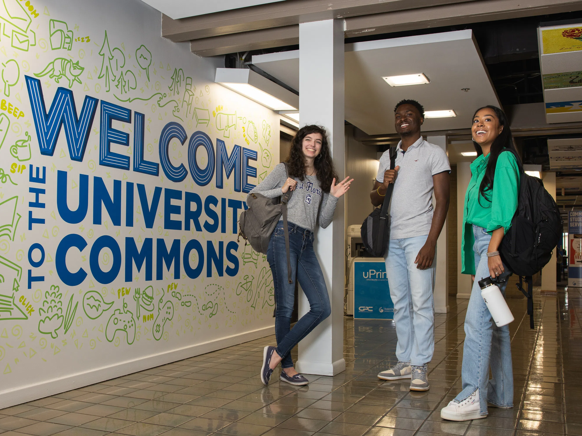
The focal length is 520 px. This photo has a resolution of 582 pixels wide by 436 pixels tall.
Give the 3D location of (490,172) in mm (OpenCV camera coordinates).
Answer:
(979, -224, 2542)

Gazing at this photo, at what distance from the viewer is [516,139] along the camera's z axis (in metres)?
9.18

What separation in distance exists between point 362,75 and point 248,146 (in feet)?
4.40

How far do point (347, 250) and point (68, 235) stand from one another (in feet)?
15.8

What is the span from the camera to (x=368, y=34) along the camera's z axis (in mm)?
4139

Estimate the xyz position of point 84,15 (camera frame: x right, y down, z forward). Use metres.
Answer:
(-1.36, -1.33, 3.48)

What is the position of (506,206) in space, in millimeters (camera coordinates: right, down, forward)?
(1009, -56, 2430)

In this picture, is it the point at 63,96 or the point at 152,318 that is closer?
the point at 63,96

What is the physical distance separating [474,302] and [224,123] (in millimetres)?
3151

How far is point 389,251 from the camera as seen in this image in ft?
11.0

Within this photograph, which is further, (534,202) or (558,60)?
(558,60)

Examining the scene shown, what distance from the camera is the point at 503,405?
2.77 m

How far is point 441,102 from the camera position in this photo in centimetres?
614

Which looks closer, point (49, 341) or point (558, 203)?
point (49, 341)

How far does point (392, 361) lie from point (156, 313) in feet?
6.07

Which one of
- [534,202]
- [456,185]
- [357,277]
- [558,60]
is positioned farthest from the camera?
[456,185]

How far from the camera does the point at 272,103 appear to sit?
216 inches

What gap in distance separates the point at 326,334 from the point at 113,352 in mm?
1457

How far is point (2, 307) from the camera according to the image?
9.52 ft

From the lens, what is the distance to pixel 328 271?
12.1 ft

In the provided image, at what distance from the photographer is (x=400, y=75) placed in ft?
16.8

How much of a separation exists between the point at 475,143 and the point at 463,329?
12.0ft

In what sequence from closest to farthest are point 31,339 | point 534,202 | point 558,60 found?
point 534,202
point 31,339
point 558,60
